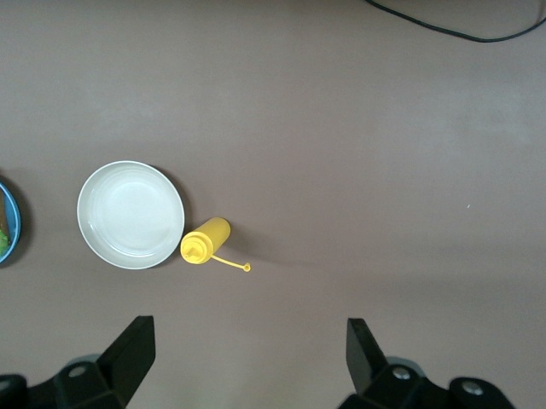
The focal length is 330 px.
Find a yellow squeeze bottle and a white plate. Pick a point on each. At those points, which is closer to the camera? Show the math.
Yellow squeeze bottle: at (200, 244), depth ≈ 45.8 cm
White plate: at (130, 204), depth ≈ 60.6 cm
Compare the depths: 45.8 < 60.6
Closer: yellow squeeze bottle
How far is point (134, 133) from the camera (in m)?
0.592
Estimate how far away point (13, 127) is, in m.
0.604
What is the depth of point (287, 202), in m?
0.592
